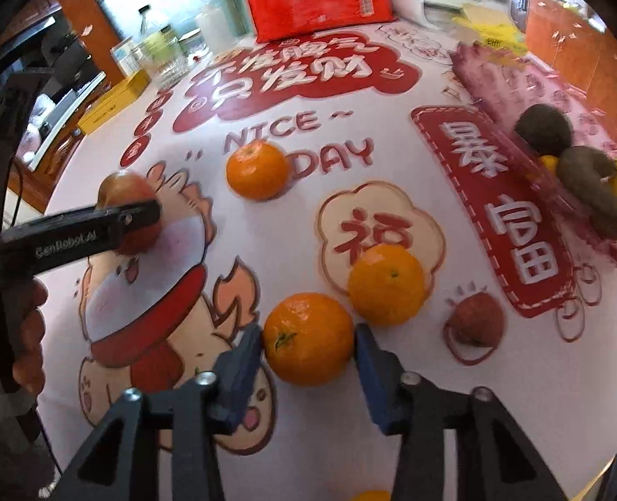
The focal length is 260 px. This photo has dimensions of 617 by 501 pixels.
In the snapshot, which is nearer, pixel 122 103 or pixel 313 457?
pixel 313 457

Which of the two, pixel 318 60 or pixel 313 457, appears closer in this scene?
pixel 313 457

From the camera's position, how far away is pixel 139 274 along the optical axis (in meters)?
0.18

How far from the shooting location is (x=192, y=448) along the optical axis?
0.04m

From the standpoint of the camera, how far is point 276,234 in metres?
0.17

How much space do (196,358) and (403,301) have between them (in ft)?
0.42

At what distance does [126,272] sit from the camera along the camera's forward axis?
0.18m

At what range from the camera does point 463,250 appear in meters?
0.14

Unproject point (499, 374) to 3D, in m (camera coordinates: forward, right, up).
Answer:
(0.104, 0.113, -0.070)

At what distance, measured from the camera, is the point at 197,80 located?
330mm

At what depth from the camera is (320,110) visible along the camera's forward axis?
22.1 centimetres

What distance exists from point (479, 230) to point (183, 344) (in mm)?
212

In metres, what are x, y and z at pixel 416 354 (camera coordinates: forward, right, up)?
(0.121, 0.059, -0.056)

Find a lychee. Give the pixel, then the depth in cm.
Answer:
(475, 319), 10.3 cm

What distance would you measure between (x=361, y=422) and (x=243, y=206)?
0.533ft

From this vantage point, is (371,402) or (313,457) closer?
(371,402)

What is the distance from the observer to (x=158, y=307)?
160 mm

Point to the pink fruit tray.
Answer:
[494,71]

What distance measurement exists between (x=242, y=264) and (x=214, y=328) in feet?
0.15
